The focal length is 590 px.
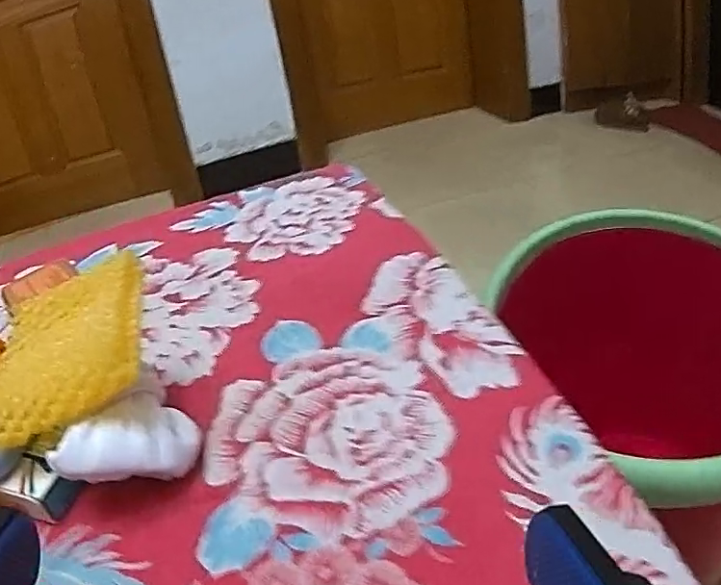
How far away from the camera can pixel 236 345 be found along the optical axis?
0.321 m

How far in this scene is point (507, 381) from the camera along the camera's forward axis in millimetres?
274

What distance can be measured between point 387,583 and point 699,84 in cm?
294.5

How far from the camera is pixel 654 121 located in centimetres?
219.2

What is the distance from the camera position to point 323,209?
0.459 meters

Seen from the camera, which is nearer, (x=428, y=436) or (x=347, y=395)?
(x=428, y=436)

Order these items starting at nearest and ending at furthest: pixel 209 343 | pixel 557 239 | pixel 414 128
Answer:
pixel 209 343 → pixel 557 239 → pixel 414 128

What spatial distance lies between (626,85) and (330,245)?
97.50 inches

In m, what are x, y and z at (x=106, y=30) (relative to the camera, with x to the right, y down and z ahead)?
(-0.809, -0.895, 1.700)

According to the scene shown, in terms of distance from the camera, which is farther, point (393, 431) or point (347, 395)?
point (347, 395)

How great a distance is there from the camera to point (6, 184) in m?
1.874

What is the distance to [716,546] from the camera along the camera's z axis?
29.1 cm

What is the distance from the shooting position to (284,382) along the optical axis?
0.292 metres

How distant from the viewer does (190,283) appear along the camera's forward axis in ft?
1.261

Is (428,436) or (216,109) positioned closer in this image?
(428,436)

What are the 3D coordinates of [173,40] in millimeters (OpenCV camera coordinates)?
(-547, -786, 1638)

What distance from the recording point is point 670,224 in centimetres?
39.9

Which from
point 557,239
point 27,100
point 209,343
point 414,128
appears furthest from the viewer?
point 414,128

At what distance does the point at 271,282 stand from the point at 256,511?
0.178 metres

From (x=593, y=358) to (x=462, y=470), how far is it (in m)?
0.274

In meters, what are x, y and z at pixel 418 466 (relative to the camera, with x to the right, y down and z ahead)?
(0.025, 0.072, 0.238)

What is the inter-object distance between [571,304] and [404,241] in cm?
14.1

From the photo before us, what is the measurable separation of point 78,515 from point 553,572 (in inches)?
8.30
